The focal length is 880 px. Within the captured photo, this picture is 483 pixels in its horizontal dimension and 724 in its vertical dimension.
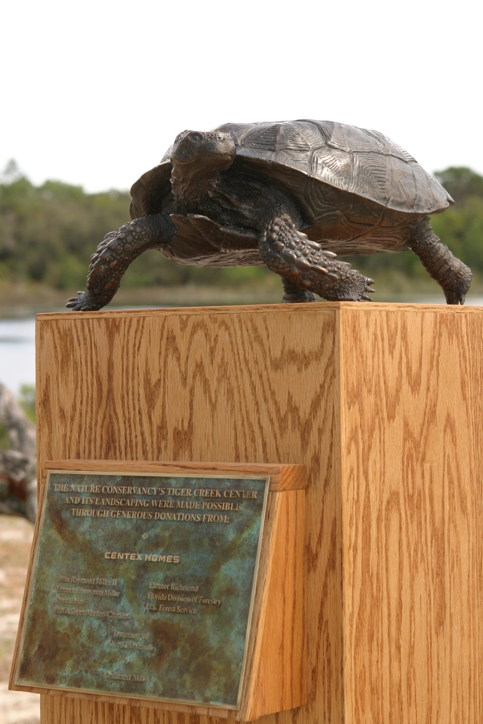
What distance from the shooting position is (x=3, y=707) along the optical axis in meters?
5.85

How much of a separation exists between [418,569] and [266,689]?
693mm

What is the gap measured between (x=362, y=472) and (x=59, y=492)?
3.42 feet

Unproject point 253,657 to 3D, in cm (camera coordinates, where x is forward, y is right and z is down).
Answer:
(254, 3, 85)

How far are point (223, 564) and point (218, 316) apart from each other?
824mm

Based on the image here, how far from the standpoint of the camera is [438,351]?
309 cm

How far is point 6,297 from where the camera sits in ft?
58.3

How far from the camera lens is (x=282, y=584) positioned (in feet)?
8.80

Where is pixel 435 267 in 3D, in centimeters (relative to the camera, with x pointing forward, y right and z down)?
(366, 81, -39)

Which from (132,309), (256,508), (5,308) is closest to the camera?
(256,508)

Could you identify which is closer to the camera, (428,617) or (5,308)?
(428,617)

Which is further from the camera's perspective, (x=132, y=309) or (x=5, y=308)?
(x=5, y=308)

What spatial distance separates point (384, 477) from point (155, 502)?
2.46 feet

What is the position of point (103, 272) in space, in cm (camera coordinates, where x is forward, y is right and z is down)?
(336, -53, -34)

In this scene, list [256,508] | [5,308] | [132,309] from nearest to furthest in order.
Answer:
[256,508] < [132,309] < [5,308]

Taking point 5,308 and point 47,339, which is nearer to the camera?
point 47,339

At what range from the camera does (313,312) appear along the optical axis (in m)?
2.79

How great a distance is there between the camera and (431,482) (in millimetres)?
3035

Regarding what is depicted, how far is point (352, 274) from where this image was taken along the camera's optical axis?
10.2 feet

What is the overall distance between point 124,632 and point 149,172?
65.3 inches

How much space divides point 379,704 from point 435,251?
1.77 m

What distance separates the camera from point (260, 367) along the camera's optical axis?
9.50 ft

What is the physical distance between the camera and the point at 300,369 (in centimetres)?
282
